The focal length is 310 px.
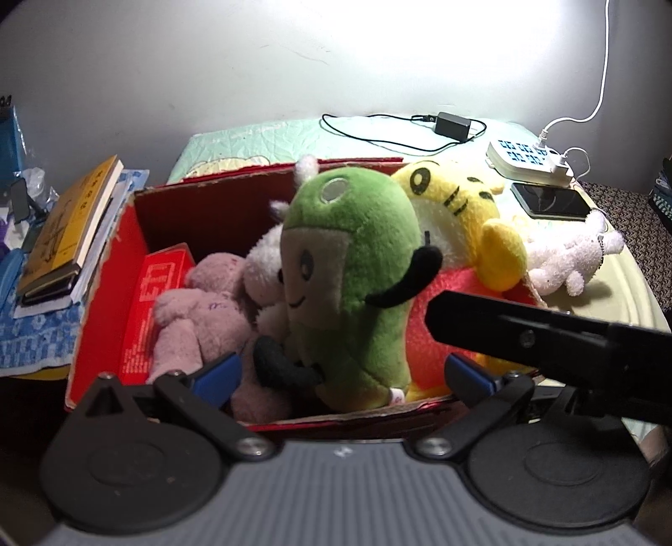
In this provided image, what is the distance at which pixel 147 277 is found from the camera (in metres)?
0.220

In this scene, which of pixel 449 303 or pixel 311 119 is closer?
pixel 449 303

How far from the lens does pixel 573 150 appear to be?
672 mm

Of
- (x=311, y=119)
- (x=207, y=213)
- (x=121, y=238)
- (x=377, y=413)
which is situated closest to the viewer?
(x=377, y=413)

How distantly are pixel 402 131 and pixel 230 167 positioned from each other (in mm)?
316

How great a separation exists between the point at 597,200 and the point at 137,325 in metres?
1.030

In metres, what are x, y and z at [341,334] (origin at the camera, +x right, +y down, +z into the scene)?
(-0.002, 0.024, 0.137)

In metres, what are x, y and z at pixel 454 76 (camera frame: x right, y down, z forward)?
(0.221, -0.413, 0.513)

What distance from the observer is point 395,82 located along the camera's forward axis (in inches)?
20.41

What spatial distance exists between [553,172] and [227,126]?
617 millimetres

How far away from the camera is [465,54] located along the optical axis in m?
0.471

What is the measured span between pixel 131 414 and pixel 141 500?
3.5 cm

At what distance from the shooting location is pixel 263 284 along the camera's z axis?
0.631 ft

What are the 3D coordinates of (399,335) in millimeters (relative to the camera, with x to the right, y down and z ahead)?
(25, 26, 143)

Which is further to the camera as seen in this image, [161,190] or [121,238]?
[161,190]

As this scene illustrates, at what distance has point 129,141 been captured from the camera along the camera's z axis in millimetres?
493

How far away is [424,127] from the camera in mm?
546

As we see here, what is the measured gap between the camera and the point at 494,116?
1.939ft

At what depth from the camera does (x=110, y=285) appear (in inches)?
6.95

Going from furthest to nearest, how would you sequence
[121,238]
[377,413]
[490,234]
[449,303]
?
[121,238] → [490,234] → [377,413] → [449,303]

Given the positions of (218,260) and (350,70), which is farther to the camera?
(350,70)

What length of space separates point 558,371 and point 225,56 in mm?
611

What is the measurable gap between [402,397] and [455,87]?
0.629m
